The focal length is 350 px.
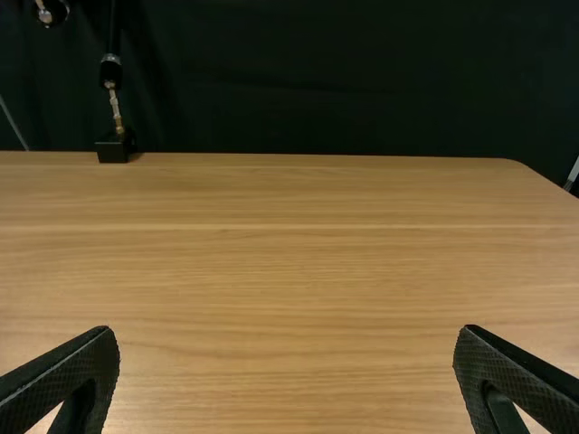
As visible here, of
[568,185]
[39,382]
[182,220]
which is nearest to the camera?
[39,382]

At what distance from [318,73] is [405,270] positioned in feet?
1.459

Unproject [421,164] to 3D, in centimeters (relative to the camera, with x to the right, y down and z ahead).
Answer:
(23.6, -9.4, 60.3)

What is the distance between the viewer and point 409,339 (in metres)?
0.284

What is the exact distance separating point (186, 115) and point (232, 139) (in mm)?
100

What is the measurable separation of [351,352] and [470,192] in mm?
364

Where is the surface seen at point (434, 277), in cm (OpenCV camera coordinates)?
(15.2, 5.9, 35.1)

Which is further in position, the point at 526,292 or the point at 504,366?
the point at 526,292

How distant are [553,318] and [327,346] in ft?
0.683

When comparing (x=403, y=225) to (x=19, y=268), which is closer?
(x=19, y=268)

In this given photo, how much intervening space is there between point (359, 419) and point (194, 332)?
139 mm

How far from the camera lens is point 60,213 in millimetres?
429

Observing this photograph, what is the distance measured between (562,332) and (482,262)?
0.096 m

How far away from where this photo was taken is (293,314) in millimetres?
304

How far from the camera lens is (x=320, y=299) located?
0.319 metres

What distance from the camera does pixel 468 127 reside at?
0.709 metres

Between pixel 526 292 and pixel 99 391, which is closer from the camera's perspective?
pixel 99 391

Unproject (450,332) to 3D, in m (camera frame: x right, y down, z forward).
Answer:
(0.139, 0.095, 0.292)

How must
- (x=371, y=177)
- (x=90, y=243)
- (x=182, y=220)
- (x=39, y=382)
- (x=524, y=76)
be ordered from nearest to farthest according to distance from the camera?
(x=39, y=382) → (x=90, y=243) → (x=182, y=220) → (x=371, y=177) → (x=524, y=76)

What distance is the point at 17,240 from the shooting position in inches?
14.93

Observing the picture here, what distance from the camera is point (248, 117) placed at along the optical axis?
2.283 feet

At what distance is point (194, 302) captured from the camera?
312 mm

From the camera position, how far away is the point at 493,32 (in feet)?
2.039
